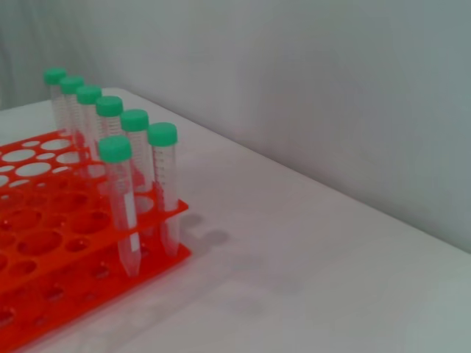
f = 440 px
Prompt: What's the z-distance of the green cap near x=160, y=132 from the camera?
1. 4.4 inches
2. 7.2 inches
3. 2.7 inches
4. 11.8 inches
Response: 4

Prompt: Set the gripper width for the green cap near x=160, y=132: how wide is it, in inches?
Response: 0.8 inches

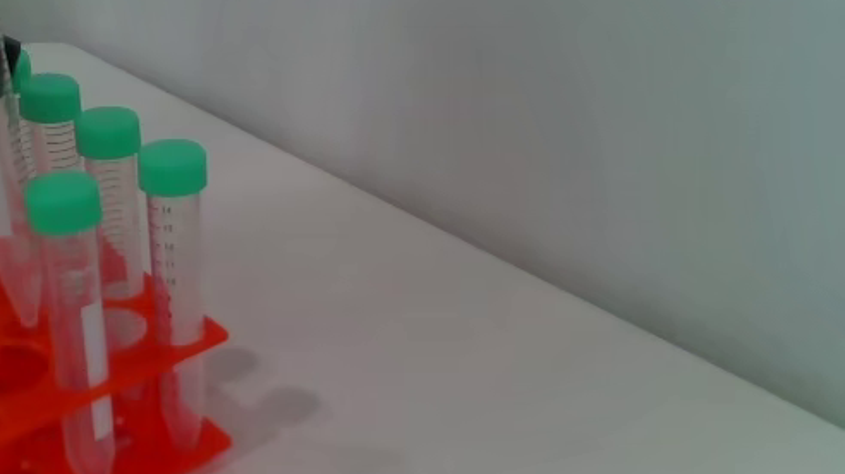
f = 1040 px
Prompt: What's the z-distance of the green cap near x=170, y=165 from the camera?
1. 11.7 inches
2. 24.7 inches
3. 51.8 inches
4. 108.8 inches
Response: 1

